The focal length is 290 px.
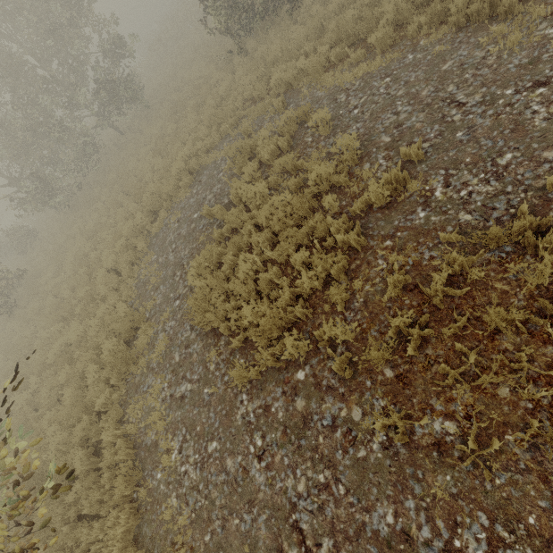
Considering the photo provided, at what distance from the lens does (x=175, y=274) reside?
351 inches

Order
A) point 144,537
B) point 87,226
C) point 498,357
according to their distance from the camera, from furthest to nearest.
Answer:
point 87,226
point 144,537
point 498,357

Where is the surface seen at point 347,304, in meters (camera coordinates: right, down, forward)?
(1.26, 0.49, 5.06)

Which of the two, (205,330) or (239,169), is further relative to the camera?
(239,169)

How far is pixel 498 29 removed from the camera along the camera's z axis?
18.8 feet

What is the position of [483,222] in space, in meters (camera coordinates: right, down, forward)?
(3.17, -0.84, 4.38)

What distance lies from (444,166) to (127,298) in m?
9.90

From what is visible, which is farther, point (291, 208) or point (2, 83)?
point (2, 83)

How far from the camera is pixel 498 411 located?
334 cm

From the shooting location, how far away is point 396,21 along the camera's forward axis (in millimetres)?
8159

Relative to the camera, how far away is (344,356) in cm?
445

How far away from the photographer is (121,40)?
17.4m

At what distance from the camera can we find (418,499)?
11.1 feet

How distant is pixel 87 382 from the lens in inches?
326

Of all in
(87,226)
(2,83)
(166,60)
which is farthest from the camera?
(166,60)

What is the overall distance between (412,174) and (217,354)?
5446mm

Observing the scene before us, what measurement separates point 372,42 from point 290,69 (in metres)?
3.37

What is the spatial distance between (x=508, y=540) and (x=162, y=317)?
785cm

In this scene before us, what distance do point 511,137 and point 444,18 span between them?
15.1ft

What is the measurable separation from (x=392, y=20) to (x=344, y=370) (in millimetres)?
9491

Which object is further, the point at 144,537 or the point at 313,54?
the point at 313,54

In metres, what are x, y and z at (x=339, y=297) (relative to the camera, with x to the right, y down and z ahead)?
(1.08, 0.35, 4.96)

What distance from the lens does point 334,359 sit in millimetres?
4319
